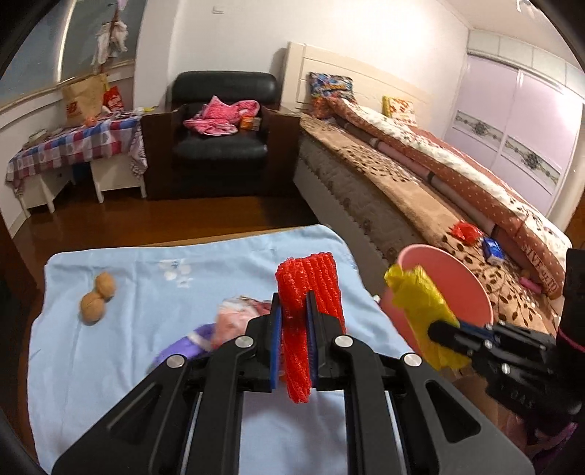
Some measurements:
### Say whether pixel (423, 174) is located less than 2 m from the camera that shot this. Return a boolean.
True

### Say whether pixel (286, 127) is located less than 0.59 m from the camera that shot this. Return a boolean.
False

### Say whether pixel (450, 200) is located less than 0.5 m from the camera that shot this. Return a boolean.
False

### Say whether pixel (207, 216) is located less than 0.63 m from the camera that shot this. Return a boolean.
False

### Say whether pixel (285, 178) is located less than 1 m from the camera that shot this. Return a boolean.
False

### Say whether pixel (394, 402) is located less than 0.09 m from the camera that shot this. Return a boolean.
True

